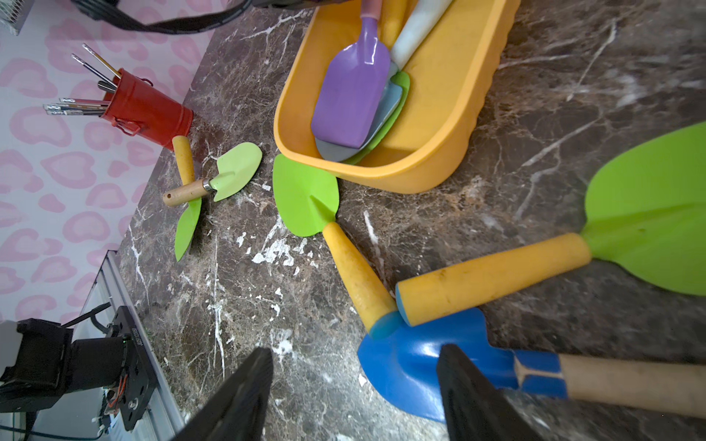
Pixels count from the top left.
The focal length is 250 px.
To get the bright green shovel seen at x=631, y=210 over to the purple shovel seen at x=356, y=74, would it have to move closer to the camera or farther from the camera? farther
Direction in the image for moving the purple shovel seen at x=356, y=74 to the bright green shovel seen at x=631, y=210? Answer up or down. down
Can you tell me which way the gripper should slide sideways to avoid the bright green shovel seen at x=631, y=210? left
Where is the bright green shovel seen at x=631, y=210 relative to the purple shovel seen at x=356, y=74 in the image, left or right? right
